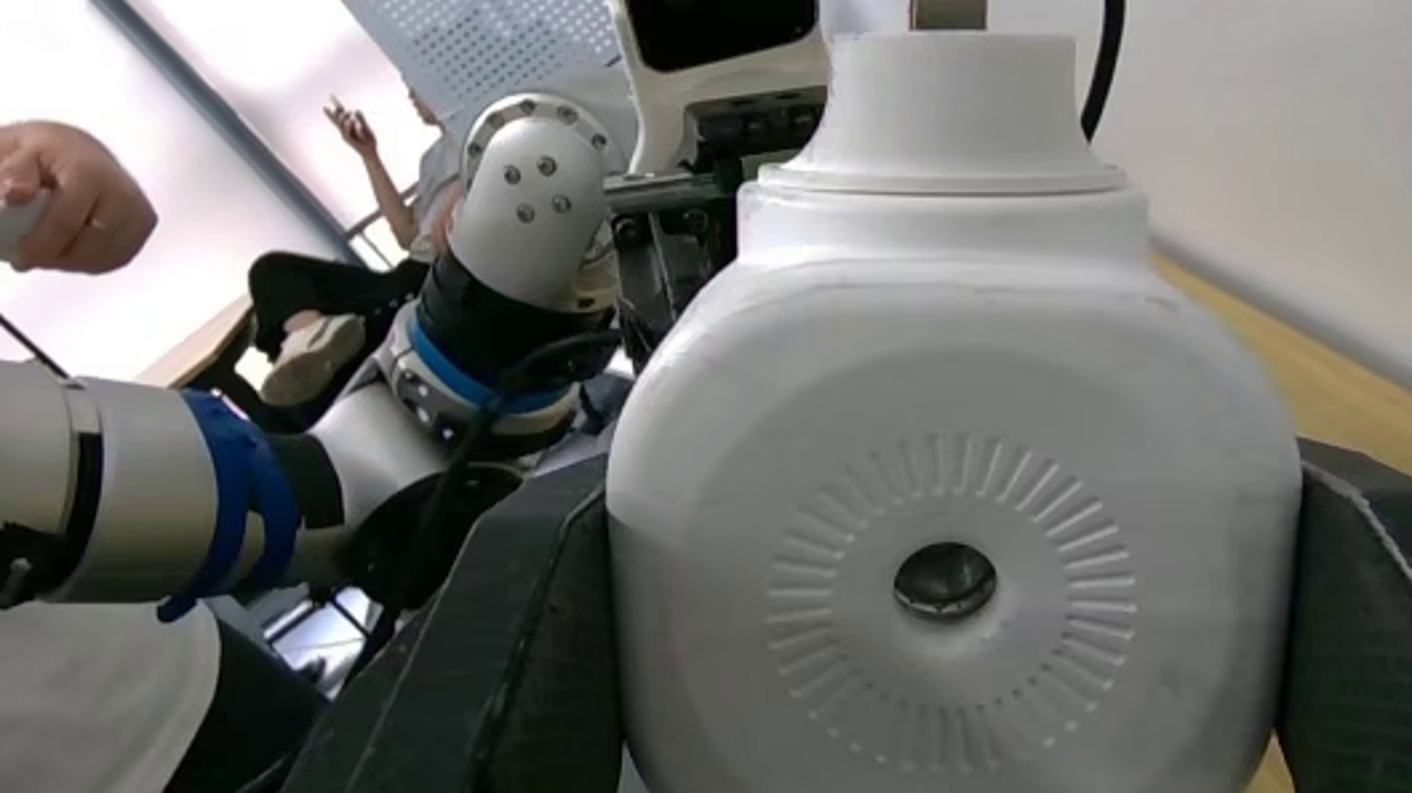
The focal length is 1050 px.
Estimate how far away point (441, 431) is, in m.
0.349
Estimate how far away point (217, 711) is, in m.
0.776
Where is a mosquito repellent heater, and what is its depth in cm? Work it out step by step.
Position in the image: (951, 567)
Edge pixels: (612, 464), (1295, 464)
Size in pixels = 1295 - 612 = 683 px
Physical size: about 5.5 cm
Distance from the camera = focal length * physical size / size in pixels = 1050 * 5.5 / 683 = 8.5 cm
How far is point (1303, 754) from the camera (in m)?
0.086
